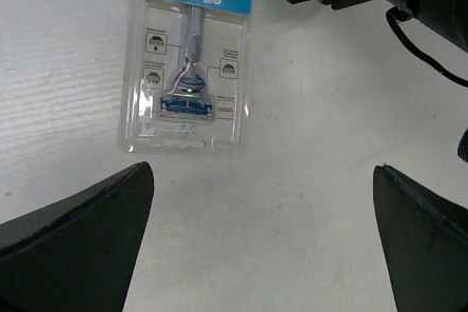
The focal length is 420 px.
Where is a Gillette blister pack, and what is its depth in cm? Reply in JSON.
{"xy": [188, 66], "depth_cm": 32.8}
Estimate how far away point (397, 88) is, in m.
0.437
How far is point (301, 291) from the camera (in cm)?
38.4
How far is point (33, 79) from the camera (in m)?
0.293
